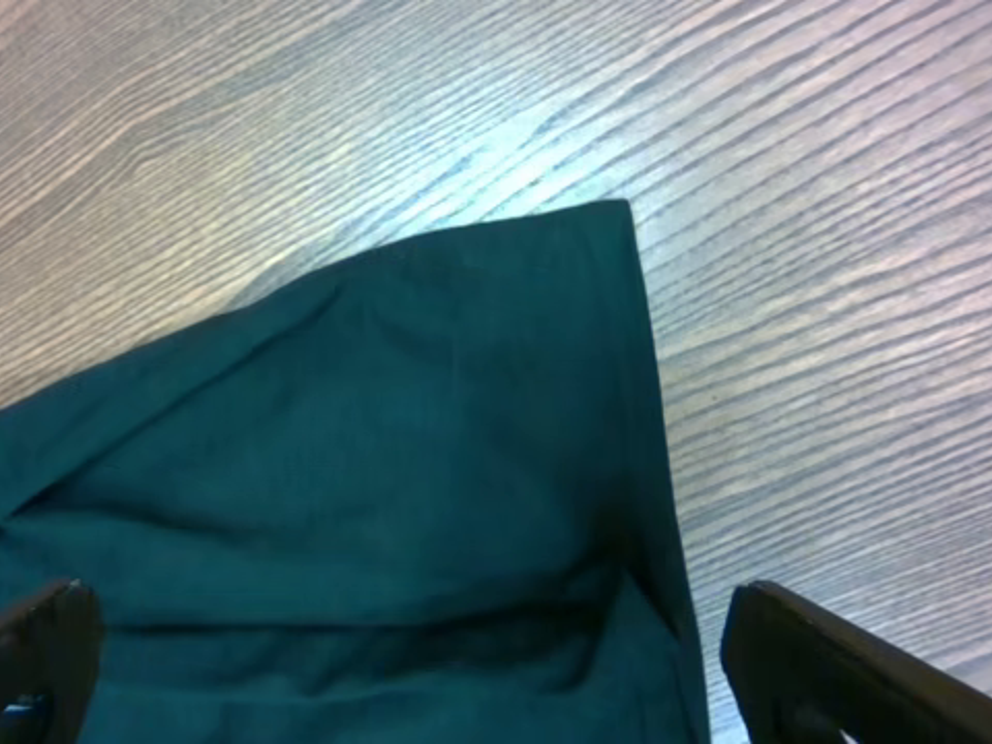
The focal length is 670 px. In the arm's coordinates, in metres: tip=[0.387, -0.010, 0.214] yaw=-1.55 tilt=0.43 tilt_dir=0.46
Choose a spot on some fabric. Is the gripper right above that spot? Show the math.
Fabric: at (342, 486)
Spot straight below the gripper: (505, 427)
Offset right in the picture ≈ -0.079 m
Offset up in the picture ≈ -0.032 m
Picture right, in the arm's axes = (cos(yaw), sin(yaw)) = (cos(-1.55), sin(-1.55)) = (0.021, -1.000)
Picture up, in the arm's axes = (-sin(yaw), cos(yaw)) = (1.000, 0.021)
Move = offset right × picture right + offset up × picture up = -0.079 × (0.021, -1.000) + (-0.032) × (1.000, 0.021) = (-0.034, 0.078) m
Target = tip + move = (0.387, -0.010) + (-0.034, 0.078) = (0.353, 0.068) m
Distance to move = √((-0.034)² + 0.078²) = 0.085 m
Lined up (within 0.02 m)? 0.085 ≥ 0.02, so no
